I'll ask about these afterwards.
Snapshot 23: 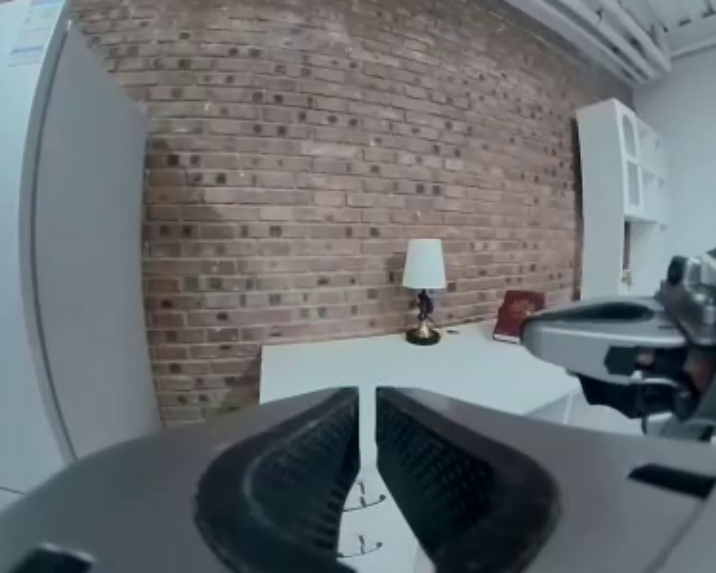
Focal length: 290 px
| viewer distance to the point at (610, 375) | 5.9 inches |
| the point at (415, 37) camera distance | 38.1 inches |
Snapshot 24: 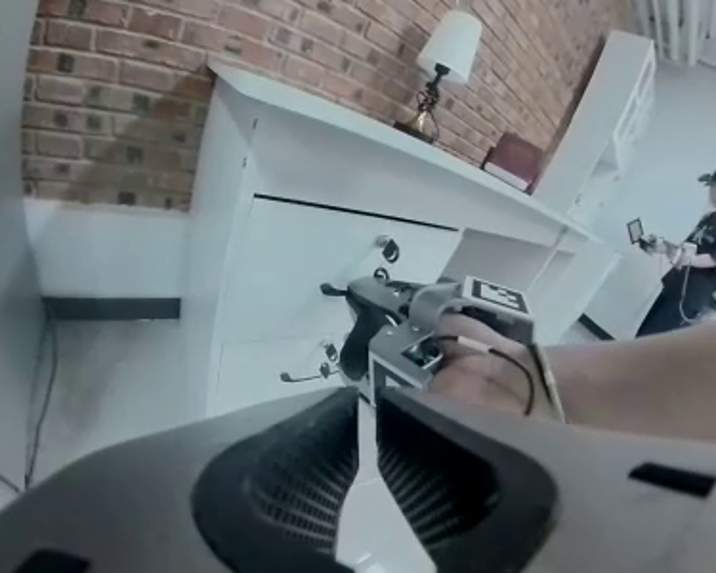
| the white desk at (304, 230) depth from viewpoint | 11.0 inches |
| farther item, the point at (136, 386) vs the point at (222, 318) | The point at (136, 386) |
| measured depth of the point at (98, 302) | 26.2 inches |
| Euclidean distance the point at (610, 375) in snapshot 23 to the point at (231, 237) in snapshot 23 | 38.5 inches |
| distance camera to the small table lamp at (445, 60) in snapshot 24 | 23.2 inches |
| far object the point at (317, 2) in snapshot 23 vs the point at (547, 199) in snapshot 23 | The point at (547, 199) in snapshot 23 |
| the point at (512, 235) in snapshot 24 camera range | 21.2 inches |
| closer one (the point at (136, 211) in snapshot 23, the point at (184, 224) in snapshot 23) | The point at (136, 211) in snapshot 23 |
